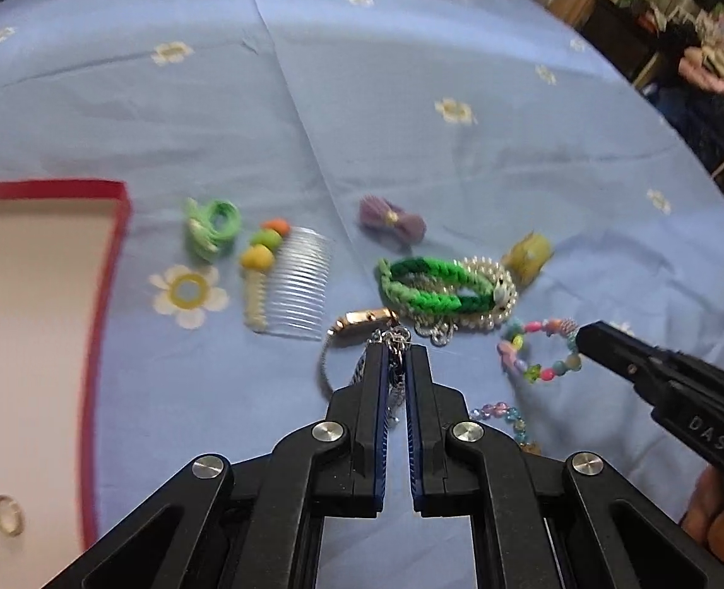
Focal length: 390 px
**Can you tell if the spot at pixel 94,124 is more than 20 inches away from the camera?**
No.

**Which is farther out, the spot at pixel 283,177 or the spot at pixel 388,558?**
The spot at pixel 283,177.

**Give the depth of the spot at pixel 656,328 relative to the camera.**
11.6 inches.

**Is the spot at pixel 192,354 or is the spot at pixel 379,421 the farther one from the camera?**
The spot at pixel 192,354.

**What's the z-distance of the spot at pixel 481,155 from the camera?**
14.5 inches.

